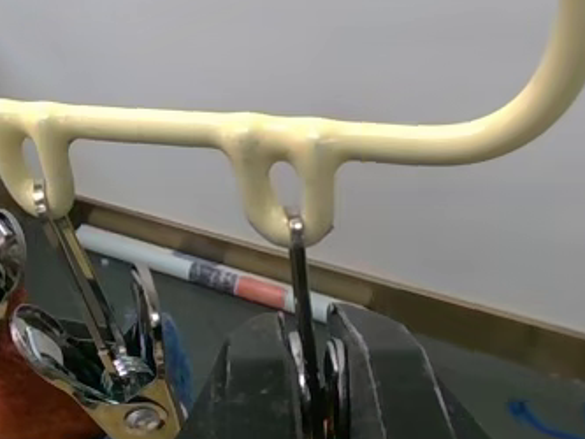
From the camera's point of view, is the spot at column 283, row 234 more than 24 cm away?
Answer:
No
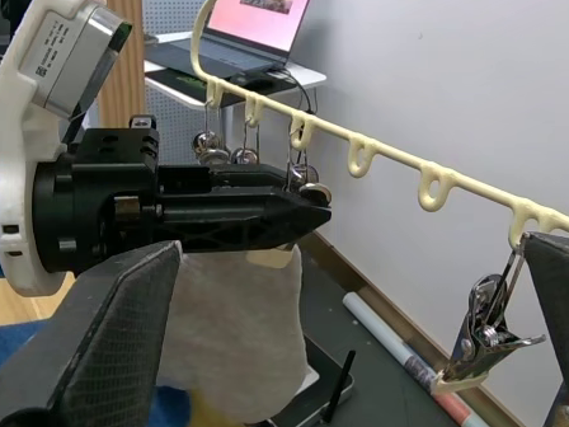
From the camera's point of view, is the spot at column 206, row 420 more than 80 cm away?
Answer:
No
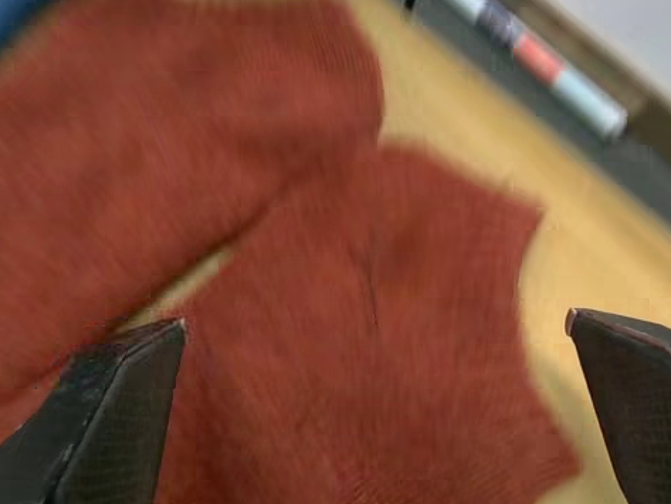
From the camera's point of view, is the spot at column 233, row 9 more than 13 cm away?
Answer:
Yes
